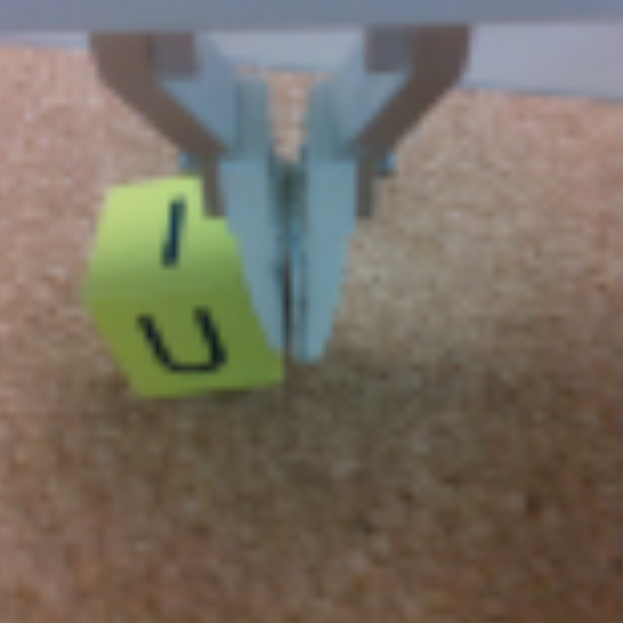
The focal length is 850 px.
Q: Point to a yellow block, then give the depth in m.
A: (182,295), 0.163 m
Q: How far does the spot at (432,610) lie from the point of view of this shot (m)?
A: 0.165 m
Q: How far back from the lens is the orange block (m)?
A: This photo doesn't show any orange block.
